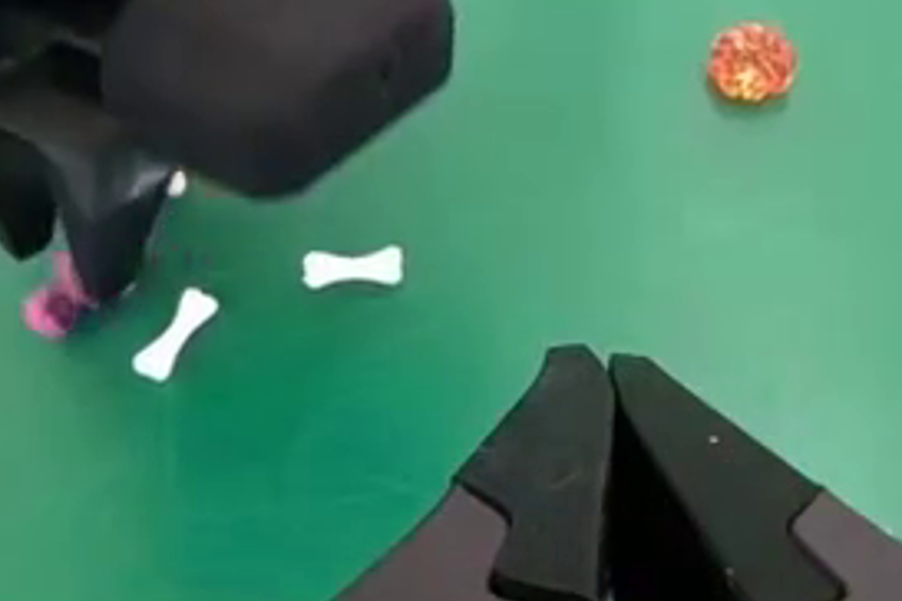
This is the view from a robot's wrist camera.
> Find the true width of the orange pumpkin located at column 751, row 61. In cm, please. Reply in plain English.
Approximately 2.5 centimeters.
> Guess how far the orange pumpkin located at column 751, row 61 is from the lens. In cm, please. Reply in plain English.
Somewhere near 30.1 centimeters.
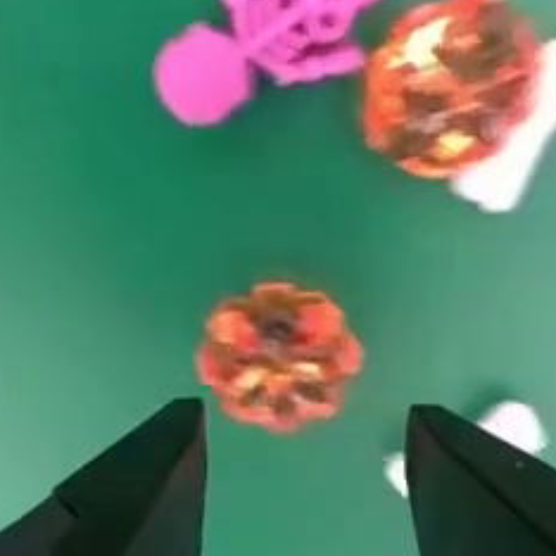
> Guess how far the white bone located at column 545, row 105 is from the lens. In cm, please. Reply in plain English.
Somewhere near 9.5 centimeters.
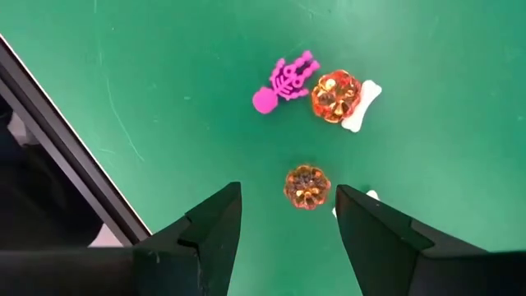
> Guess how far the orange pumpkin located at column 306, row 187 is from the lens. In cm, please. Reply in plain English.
Somewhere near 12.1 centimeters.
